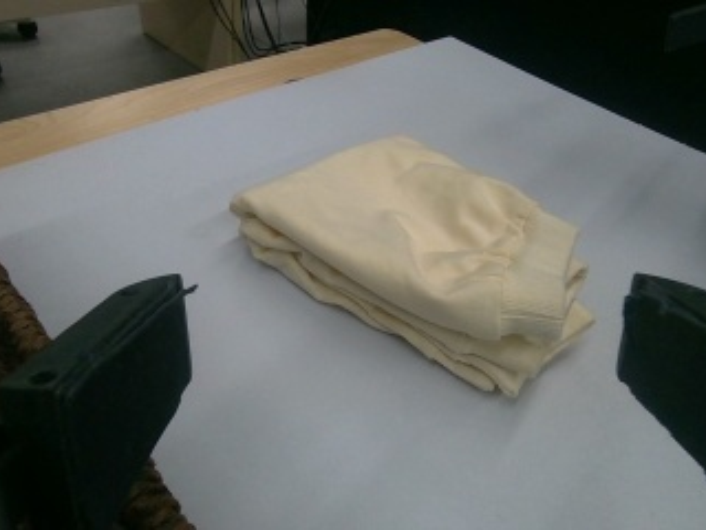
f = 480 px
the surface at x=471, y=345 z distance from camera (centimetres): 24.6
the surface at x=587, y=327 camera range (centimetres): 27.5
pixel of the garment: x=413, y=255
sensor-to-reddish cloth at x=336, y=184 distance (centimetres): No reddish cloth in view
